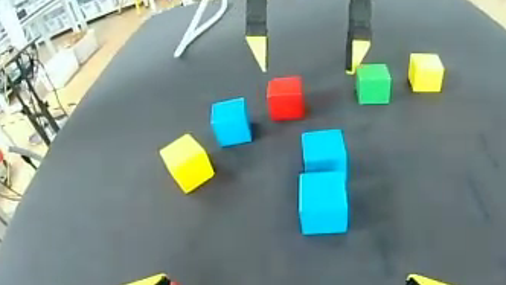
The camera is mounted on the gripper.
The yellow cube seen at 186,159 vs the blue cube seen at 325,209, which is nearer the lens?
A. the blue cube
B. the yellow cube
-> A.
Find the real distance, not the image one, between the green cube seen at 372,75 and the blue cube seen at 325,209.
A. 30.0 centimeters
B. 15.4 centimeters
-> B.
need width of the blue cube seen at 325,209
A. 1.9 centimeters
B. 3.0 centimeters
-> B.
From the camera, how far is the green cube seen at 372,75?
A. 28.9 centimeters
B. 61.8 centimeters
-> A.
